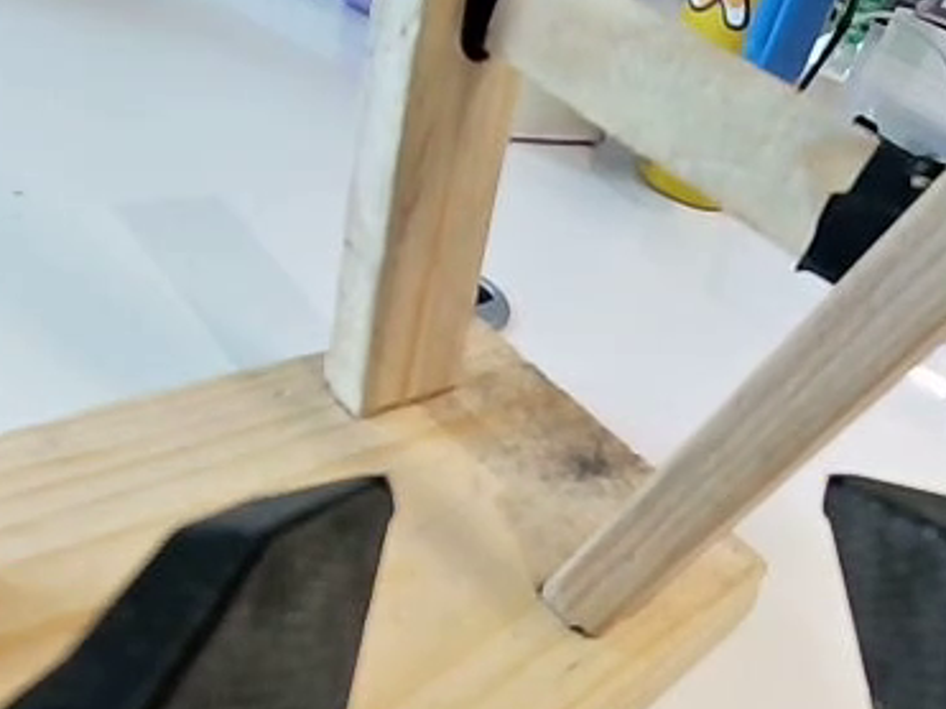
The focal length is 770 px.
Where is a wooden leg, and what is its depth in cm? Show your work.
Location: (434, 131)
Endpoints: (366, 104), (508, 126)
Apparent size = sqrt((508 - 366)^2 + (126 - 104)^2) = 144 px
Actual size: about 3.2 cm
Distance = focal length * actual size / apparent size = 770 * 3.2 / 144 = 17.1 cm
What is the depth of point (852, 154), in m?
0.13
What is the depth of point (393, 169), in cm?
16.7
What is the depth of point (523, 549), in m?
0.19
